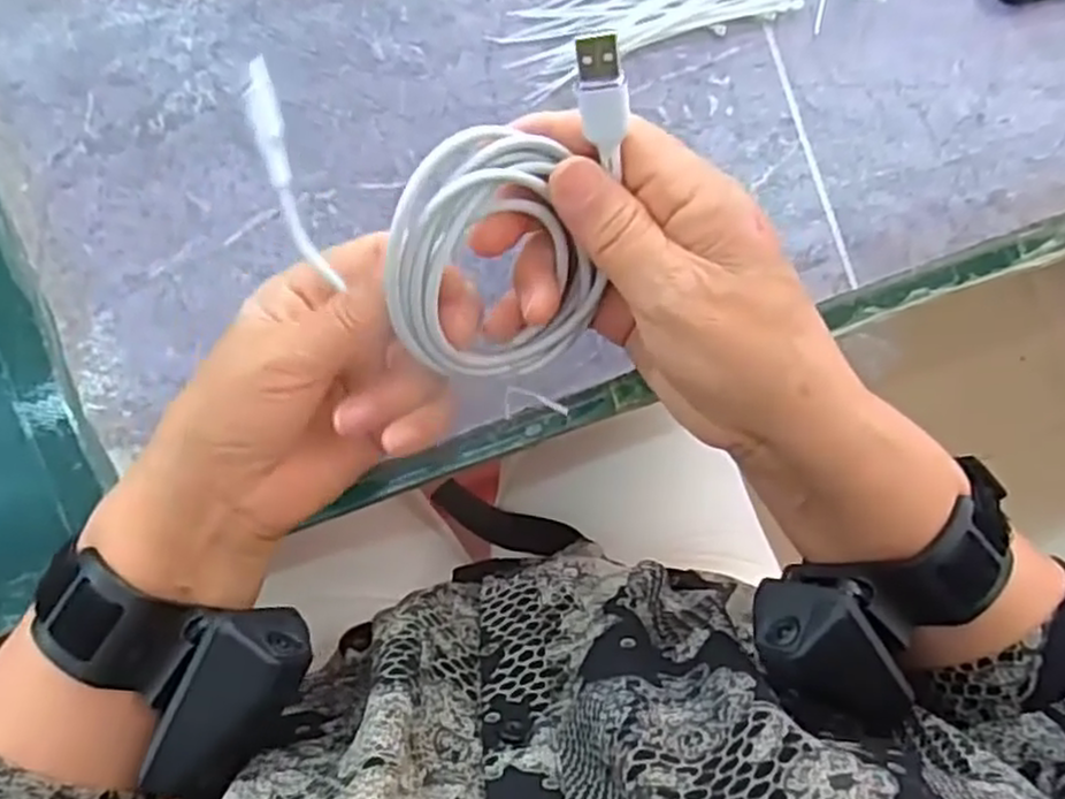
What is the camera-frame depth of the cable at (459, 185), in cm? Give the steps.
Edges: (245, 112), (629, 112)
Real size parallel to the image plane ≈ 12.0 cm
Size in the image = 629 - 245 = 384 px
Focal length ≈ 820 px
Distance from the camera = focal length · real size / size in the image = 820 · 12.0 / 384 = 25.6 cm
